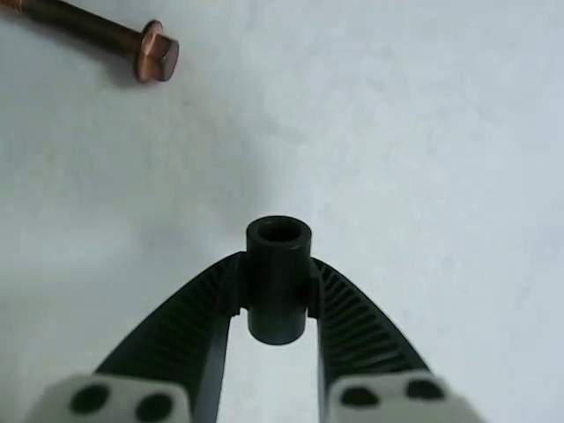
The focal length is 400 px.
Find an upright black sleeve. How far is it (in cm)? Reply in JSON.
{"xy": [279, 278], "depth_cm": 11.5}
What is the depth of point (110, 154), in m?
0.14
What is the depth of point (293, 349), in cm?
16.1
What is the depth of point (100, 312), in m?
0.14
